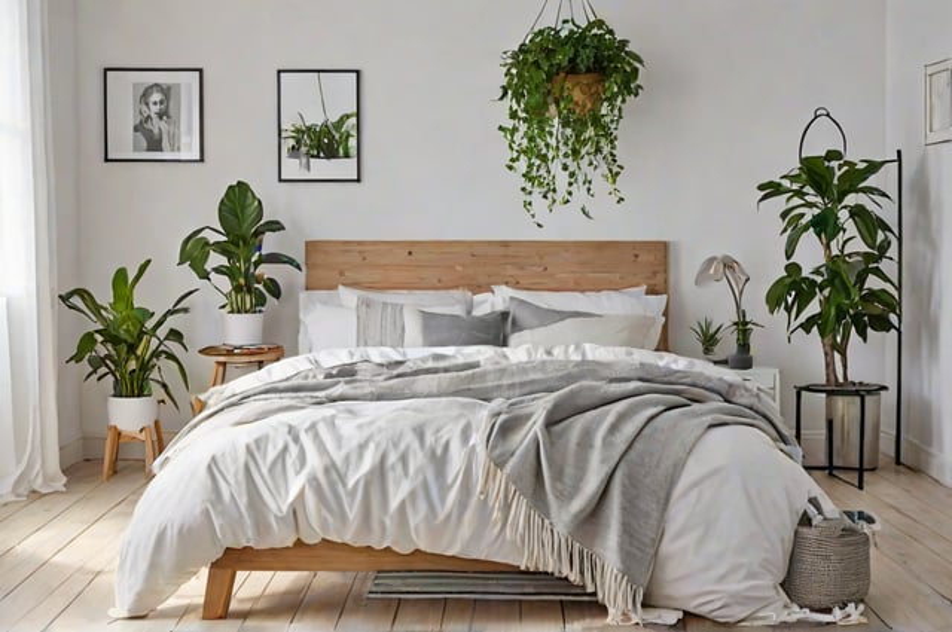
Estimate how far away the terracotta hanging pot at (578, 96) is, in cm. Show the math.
Endpoints: (551, 91), (604, 91)
Actual span ≈ 25.2 cm
Span in the image = 604 - 551 = 53 px
Focal length ≈ 1180 px
Depth = focal length × actual span / span in the image = 1180 × 25.2 / 53 = 561.1 cm
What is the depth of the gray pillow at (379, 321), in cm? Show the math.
Endpoints: (365, 295), (365, 347)
Actual span ≈ 24.1 cm
Span in the image = 347 - 295 = 52 px
Depth = focal length × actual span / span in the image = 1180 × 24.1 / 52 = 546.9 cm
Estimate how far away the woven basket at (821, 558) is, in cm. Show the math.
Endpoints: (826, 517), (826, 611)
Actual span ≈ 27.6 cm
Span in the image = 611 - 517 = 94 px
Depth = focal length × actual span / span in the image = 1180 × 27.6 / 94 = 346.5 cm
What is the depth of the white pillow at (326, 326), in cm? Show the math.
Endpoints: (326, 290), (326, 350)
Actual span ≈ 29.2 cm
Span in the image = 350 - 290 = 60 px
Depth = focal length × actual span / span in the image = 1180 × 29.2 / 60 = 574.3 cm
